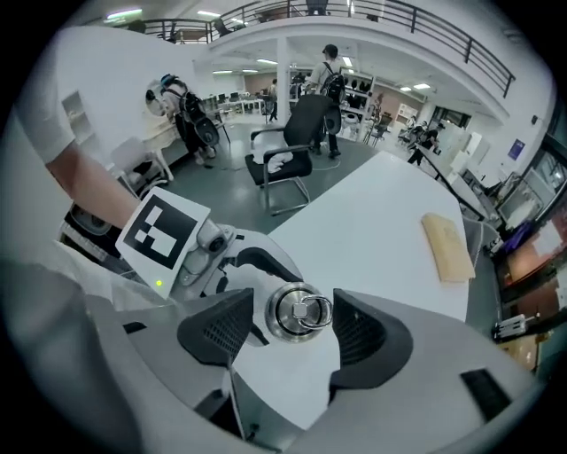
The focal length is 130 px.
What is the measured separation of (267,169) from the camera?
859mm

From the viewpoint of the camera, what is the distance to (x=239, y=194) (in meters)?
1.50

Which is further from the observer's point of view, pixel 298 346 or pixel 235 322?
pixel 298 346

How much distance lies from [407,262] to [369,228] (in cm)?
13.2

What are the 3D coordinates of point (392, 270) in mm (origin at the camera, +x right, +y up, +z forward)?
(238, -101, 257)

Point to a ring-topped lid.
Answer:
(300, 313)

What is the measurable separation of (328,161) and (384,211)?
203.0cm

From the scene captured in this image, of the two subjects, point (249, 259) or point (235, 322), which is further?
point (249, 259)

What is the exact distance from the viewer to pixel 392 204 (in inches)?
15.67

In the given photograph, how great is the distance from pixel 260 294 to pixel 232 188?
5.261 ft

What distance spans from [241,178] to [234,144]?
4.674 feet

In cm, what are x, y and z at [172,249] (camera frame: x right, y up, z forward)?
(-10.3, -2.0, 9.4)

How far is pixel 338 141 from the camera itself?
2.75 meters

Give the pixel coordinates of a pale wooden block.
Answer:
(447,247)

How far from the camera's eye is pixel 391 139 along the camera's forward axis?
3042mm

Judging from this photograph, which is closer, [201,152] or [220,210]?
[220,210]

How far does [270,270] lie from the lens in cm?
17.0

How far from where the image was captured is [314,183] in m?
1.69

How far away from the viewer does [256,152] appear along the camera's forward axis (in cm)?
112.4
